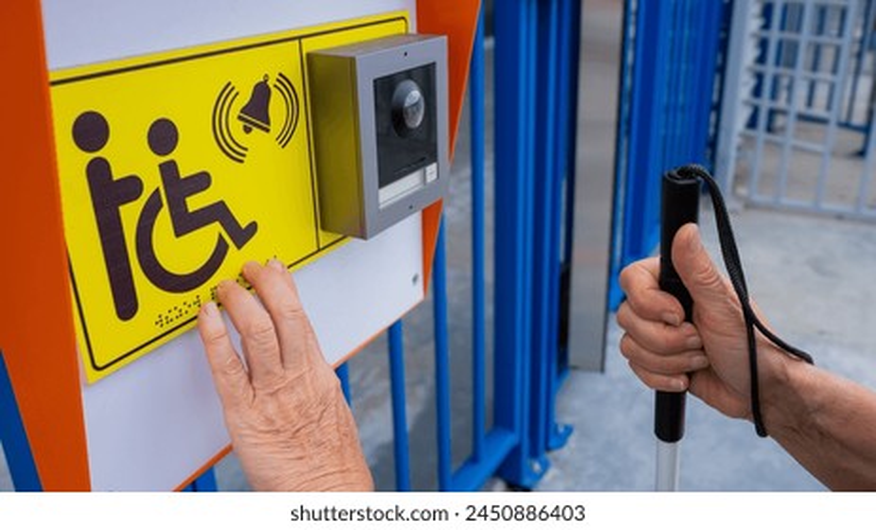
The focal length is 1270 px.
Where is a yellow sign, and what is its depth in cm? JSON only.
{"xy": [184, 180], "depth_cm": 78.4}
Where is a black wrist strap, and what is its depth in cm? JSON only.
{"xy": [740, 290], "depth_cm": 88.8}
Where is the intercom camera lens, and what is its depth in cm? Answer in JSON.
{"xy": [407, 106], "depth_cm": 89.3}
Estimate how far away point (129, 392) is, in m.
0.785
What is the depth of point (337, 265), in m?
0.941
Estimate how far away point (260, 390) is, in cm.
81.9
